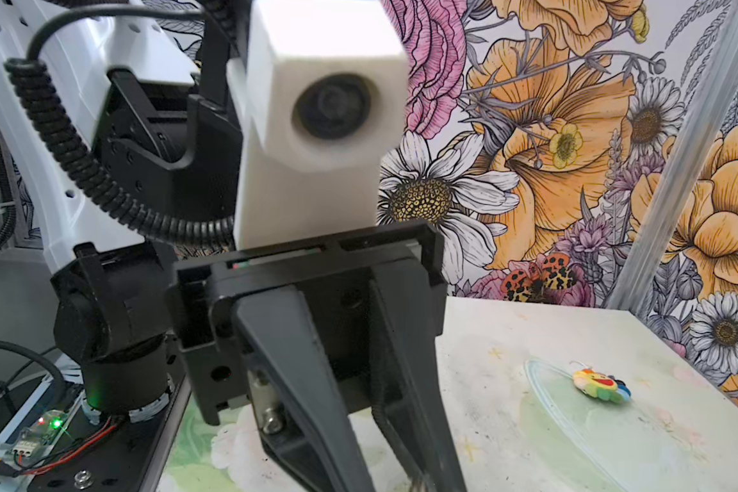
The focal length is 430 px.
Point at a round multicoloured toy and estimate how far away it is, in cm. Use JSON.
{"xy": [602, 387], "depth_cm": 54.7}
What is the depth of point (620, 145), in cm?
72.9
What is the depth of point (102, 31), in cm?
24.5
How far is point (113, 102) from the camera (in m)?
0.236
